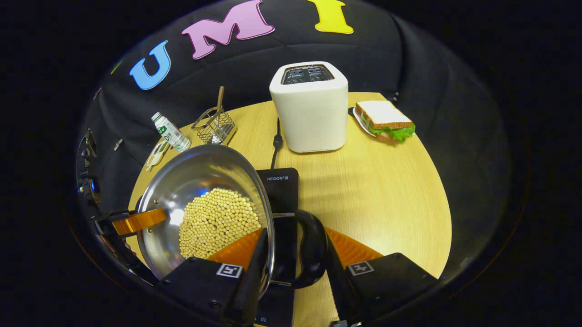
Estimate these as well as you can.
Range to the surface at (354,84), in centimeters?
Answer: 52.2 cm.
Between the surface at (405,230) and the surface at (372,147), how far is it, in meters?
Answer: 0.199 m.
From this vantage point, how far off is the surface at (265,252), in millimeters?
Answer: 98 mm.
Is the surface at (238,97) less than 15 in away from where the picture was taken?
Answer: Nope.
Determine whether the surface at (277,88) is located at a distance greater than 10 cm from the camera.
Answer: Yep.
